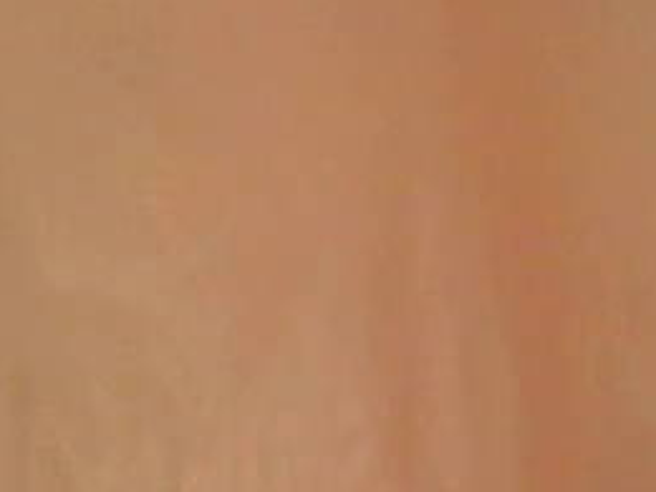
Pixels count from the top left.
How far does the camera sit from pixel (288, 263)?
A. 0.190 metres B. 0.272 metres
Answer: B
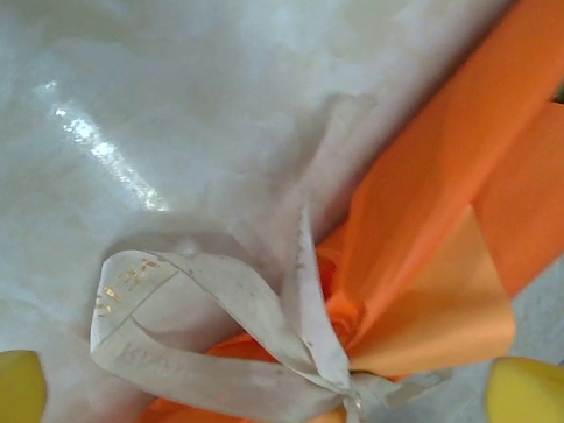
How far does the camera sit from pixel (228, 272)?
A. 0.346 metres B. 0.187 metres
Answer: B
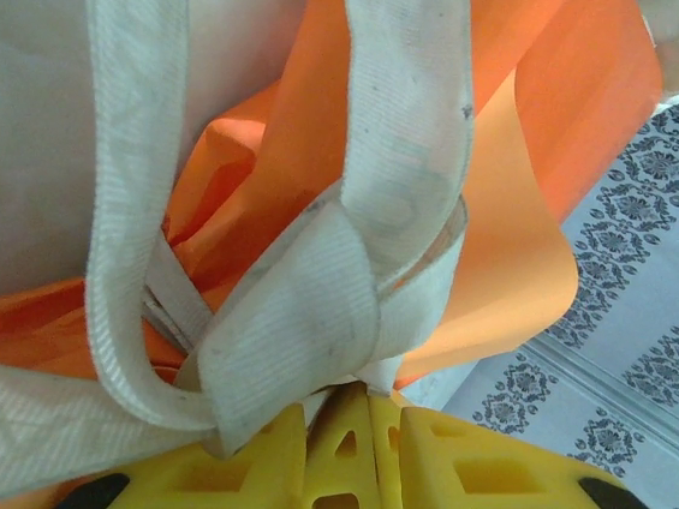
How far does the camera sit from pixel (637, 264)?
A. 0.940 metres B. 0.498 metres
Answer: B
